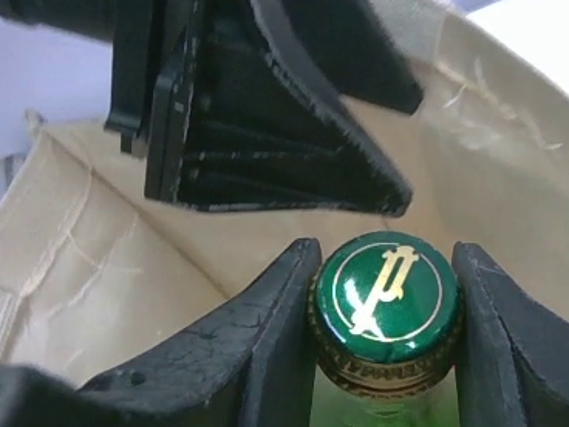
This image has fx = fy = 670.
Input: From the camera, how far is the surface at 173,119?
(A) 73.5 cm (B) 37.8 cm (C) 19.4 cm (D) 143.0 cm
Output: (C) 19.4 cm
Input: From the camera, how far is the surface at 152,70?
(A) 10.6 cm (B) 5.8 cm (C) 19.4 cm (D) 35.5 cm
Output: (C) 19.4 cm
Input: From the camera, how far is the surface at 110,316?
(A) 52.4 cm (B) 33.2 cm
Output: (B) 33.2 cm
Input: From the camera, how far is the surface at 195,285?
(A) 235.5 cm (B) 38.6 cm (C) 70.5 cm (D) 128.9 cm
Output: (B) 38.6 cm
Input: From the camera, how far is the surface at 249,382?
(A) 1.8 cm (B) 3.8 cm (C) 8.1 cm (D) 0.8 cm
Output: (C) 8.1 cm
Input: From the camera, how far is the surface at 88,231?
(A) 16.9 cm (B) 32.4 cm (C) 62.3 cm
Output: (B) 32.4 cm
